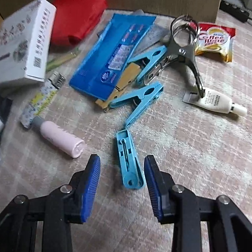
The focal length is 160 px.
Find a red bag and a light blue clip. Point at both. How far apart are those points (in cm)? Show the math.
Red bag: at (77, 15), depth ≈ 17.9 cm
Light blue clip: at (129, 162), depth ≈ 13.6 cm
Difference across the image ≈ 19.1 cm
Depth difference = 17.9 - 13.6 = 4.3 cm
Straight-line distance = √(difference across the image² + depth difference²) = √(19.1² + 4.3²) = 19.6 cm
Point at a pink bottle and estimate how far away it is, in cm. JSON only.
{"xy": [61, 136], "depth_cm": 14.7}
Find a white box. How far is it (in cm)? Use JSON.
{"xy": [22, 43], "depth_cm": 16.0}
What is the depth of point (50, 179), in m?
0.16
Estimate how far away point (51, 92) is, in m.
0.18
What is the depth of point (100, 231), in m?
0.13
